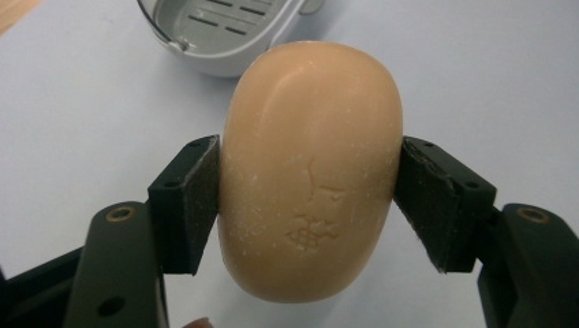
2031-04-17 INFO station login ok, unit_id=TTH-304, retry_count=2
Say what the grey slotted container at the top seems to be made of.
It seems to be made of plastic.
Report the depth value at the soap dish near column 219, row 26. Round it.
From the lens, the soap dish near column 219, row 26 is about 8 inches away.
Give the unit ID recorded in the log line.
The unit ID is TTH-304.
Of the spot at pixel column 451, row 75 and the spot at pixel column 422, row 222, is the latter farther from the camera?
no
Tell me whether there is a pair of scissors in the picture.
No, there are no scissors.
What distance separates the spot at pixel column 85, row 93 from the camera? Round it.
The range from the camera to the spot at pixel column 85, row 93 is 8 inches.
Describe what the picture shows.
A black two-jawed gripper holds a rounded, orange-tan bar that looks like soap above a pale surface, with part of a grey slotted container behind it.
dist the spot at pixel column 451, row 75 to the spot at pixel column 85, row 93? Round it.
distance from the spot at pixel column 451, row 75 to the spot at pixel column 85, row 93 is roughly 10 inches
